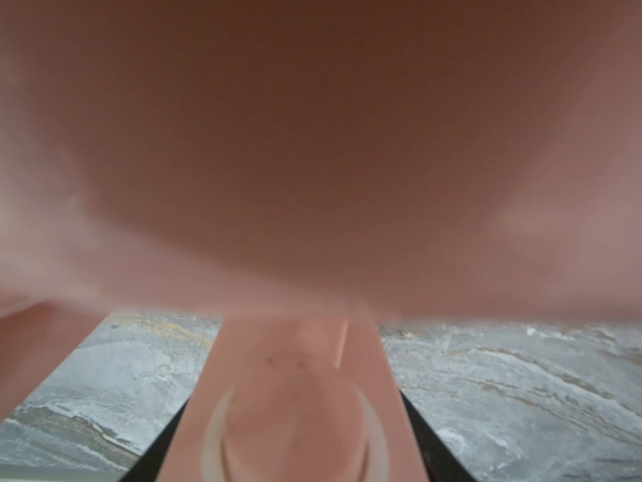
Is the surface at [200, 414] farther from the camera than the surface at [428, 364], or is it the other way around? the surface at [428, 364]
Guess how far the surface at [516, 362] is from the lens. ~4.9 inches
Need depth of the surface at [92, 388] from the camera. ~5.0 inches
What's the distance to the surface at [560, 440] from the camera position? ~5.7 inches
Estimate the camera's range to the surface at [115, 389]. ~5.0 inches
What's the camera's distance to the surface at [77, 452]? ~5.7 inches
